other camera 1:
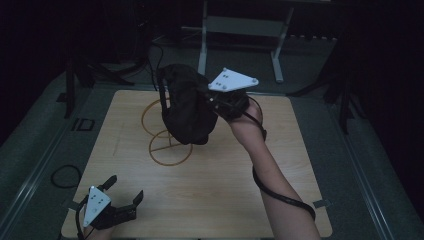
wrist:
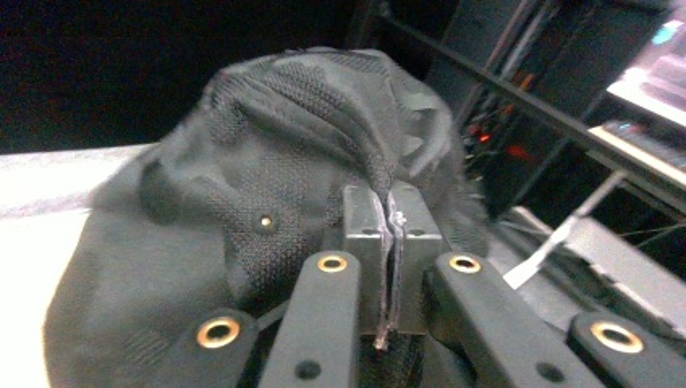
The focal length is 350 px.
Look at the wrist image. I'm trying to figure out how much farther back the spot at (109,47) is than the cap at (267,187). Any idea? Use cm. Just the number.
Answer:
79.3
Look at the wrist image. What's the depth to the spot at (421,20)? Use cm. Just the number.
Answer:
131.1
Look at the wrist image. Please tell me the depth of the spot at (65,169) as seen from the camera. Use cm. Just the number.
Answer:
101.8
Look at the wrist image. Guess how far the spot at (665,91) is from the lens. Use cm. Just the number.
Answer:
115.2
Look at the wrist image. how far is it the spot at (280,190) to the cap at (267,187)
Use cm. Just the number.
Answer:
0.4
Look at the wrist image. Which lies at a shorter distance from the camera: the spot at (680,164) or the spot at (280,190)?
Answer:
spot at (280,190)
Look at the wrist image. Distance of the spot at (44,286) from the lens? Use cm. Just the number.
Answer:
38.2
